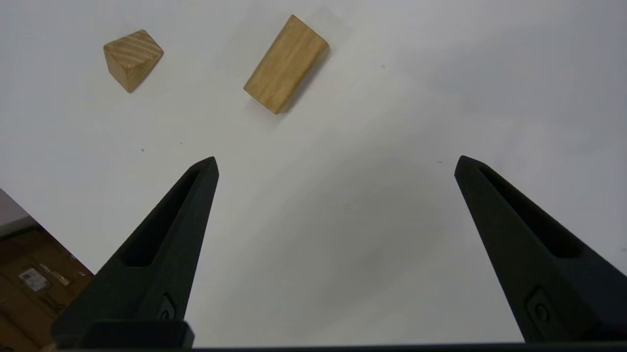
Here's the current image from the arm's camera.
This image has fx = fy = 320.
Question: If the gripper drifted off the rectangular building block located at column 299, row 48 and ended up over the small triangular block located at column 133, row 53, which way did it drift, left or right?
Answer: Left.

Question: If a reach ended at the small triangular block located at column 133, row 53 instead of the rectangular building block located at column 299, row 48, which way must the arm go to fix it, left or right?
Answer: Right.

